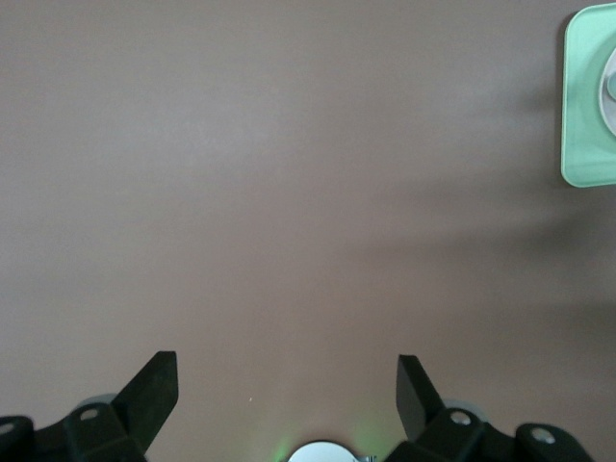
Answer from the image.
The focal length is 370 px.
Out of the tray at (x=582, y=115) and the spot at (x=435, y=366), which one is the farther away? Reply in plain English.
The spot at (x=435, y=366) is further.
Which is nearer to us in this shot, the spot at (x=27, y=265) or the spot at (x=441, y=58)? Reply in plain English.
That's the spot at (x=441, y=58).
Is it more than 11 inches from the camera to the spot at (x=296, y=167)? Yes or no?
Yes
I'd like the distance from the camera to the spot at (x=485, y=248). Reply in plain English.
The camera is 24.8 inches from the spot at (x=485, y=248).
